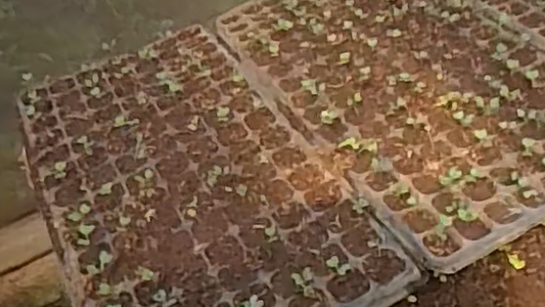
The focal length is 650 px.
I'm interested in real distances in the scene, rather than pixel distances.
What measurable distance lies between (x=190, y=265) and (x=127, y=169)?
0.169m

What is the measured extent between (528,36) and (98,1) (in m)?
1.939

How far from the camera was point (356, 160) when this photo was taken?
0.665 meters

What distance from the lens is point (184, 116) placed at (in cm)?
77.7

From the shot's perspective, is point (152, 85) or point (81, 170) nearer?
point (81, 170)

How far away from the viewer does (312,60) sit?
0.807m

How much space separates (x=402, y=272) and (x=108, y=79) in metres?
0.506

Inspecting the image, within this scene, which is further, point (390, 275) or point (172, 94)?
point (172, 94)

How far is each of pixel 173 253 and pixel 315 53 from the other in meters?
0.322

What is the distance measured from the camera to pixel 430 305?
1.802 ft

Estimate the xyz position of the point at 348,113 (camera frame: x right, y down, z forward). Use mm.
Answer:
(84, -45, 722)

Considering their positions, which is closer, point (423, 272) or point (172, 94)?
point (423, 272)

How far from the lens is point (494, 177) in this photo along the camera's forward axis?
609 millimetres

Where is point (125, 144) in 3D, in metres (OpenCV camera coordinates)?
(-0.170, -0.010, 0.766)

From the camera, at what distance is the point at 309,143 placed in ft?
2.276

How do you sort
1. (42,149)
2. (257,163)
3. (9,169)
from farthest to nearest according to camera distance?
(9,169)
(42,149)
(257,163)

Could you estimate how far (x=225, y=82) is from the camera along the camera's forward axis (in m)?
0.793

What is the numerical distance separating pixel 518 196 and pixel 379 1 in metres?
0.378

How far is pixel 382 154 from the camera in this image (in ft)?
2.176

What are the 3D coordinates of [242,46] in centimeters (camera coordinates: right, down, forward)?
(-3.9, -14.2, 87.5)

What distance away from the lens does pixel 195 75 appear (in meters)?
0.829

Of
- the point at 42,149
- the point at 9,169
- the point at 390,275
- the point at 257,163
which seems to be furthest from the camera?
the point at 9,169

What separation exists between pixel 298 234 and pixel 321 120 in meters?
0.170
